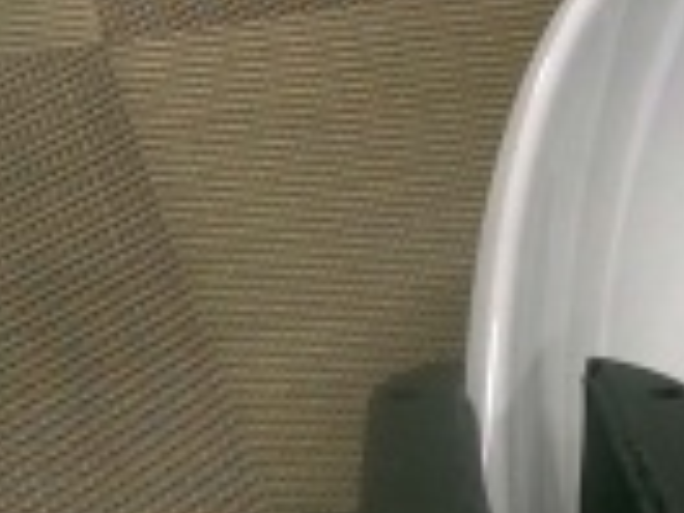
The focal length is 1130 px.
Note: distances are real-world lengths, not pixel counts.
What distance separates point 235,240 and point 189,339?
0.070 ft

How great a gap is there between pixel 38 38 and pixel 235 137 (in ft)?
0.133

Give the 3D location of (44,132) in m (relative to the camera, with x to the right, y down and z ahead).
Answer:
(-0.053, -0.022, 0.208)

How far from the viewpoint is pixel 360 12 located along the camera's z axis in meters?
0.236

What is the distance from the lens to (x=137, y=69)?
0.218 m

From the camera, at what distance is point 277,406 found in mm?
191

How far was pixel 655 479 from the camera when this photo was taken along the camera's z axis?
8.3 cm

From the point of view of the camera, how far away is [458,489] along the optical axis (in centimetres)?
8.5

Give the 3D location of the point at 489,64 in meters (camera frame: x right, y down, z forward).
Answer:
(0.031, -0.039, 0.236)

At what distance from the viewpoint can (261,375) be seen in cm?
19.3

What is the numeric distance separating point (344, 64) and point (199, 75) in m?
0.029

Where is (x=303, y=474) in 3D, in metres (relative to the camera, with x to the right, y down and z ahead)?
(-0.006, 0.037, 0.186)

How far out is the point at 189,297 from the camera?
19.7cm

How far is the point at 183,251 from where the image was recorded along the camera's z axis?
0.202 meters

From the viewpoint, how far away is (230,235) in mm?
205
